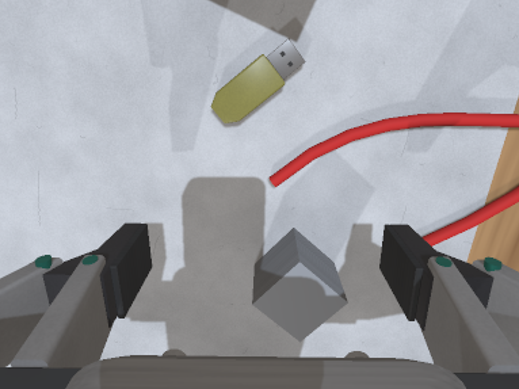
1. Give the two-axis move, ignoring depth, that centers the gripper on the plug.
0.4 cm left and 6.4 cm up to line up with the plug.
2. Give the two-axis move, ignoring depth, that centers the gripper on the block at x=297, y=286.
1.4 cm right and 2.0 cm down to line up with the block at x=297, y=286.
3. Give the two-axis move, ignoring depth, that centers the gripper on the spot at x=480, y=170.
10.3 cm right and 2.3 cm up to line up with the spot at x=480, y=170.
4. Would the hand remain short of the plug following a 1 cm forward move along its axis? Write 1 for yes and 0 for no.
1
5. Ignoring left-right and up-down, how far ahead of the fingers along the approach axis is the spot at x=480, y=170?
3.0 cm along the approach axis.
